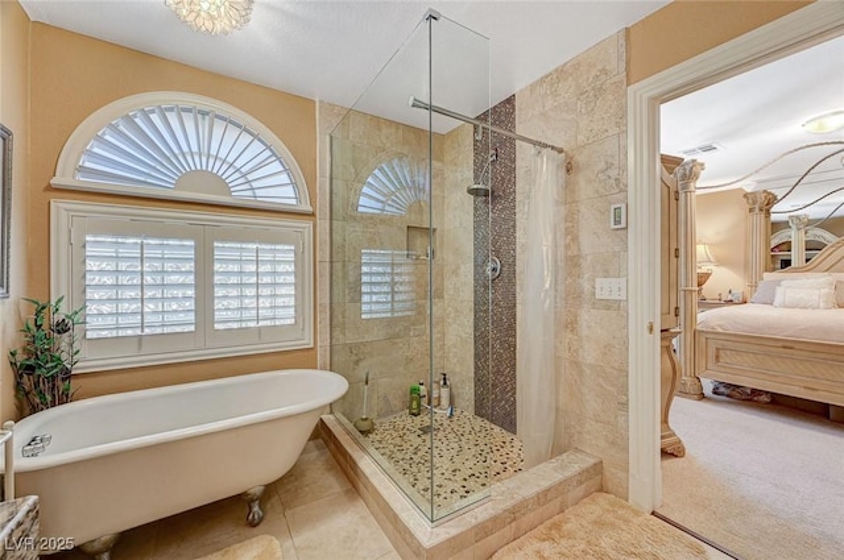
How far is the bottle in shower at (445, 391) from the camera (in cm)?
221.3
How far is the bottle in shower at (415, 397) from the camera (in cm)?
227.3
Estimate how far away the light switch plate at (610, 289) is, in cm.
178.1
